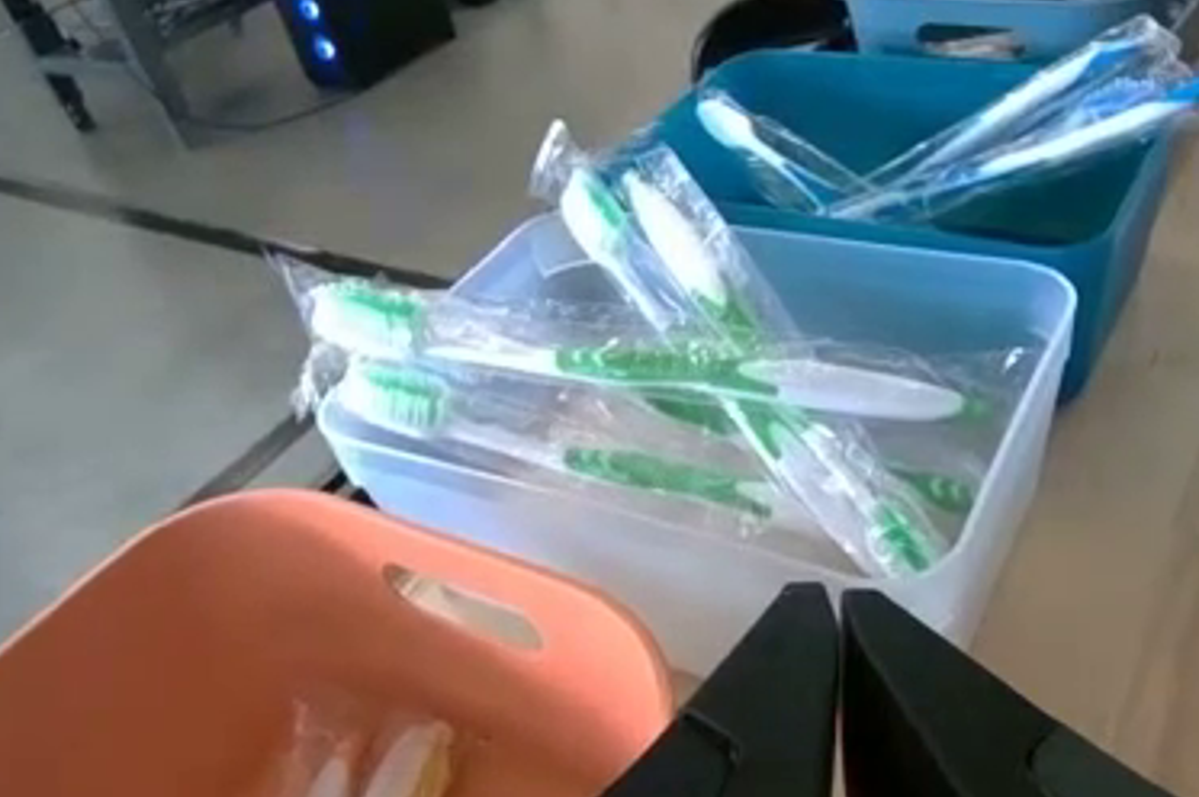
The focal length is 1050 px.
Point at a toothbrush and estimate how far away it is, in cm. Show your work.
Location: (403, 400)
Edge pixels: (346, 381), (790, 523)
Span in the image = sqrt((790 - 346)^2 + (523 - 381)^2) = 466 px
Real span ≈ 12.8 cm
Depth = focal length * real span / span in the image = 1050 * 12.8 / 466 = 28.8 cm
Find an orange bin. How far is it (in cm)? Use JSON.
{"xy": [104, 737], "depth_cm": 23.5}
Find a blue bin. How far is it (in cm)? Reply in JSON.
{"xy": [863, 104], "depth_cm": 42.7}
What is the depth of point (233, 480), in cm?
193.5
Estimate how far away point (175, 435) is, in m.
2.076
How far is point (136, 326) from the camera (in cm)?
243.9
